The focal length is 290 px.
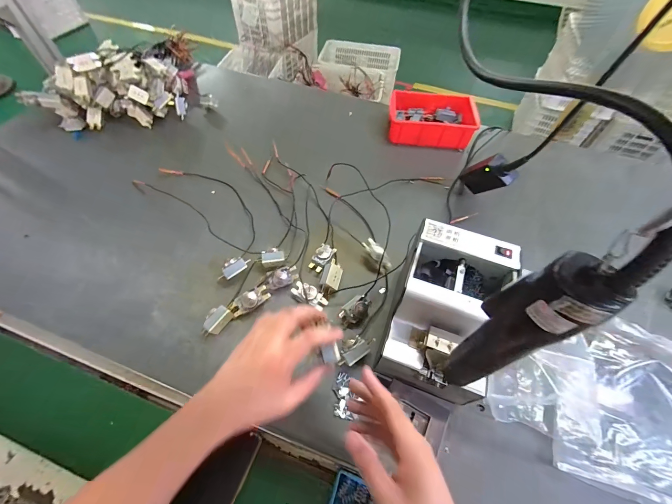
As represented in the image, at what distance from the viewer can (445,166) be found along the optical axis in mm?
695

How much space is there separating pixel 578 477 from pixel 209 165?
0.815 metres

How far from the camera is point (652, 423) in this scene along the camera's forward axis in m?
0.383

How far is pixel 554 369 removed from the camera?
405 mm

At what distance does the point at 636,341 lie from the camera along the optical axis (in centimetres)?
40.7

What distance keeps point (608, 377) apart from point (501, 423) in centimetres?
16.4

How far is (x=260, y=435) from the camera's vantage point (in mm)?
383

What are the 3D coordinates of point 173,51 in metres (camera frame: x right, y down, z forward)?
(-0.474, -0.582, 0.841)

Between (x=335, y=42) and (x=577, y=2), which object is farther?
(x=335, y=42)

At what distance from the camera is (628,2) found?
2.490 feet

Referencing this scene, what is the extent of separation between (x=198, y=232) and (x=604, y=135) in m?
2.034

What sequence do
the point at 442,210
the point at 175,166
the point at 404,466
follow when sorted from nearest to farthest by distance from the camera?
the point at 404,466 → the point at 442,210 → the point at 175,166

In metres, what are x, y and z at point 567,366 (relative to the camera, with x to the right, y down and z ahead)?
(0.317, 0.157, 0.396)

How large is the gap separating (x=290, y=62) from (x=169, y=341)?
2084 mm

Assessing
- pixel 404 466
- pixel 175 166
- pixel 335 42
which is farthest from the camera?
pixel 335 42

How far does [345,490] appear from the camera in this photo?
0.353m

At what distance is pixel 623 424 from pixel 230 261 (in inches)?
22.35

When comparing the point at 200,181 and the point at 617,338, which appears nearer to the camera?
the point at 617,338

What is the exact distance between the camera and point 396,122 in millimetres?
666

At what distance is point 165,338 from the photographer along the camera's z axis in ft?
1.412

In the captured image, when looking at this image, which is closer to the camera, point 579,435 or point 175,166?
point 579,435

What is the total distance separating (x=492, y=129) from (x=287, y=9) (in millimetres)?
1718

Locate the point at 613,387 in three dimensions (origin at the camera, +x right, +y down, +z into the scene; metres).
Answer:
(0.374, 0.182, 0.390)
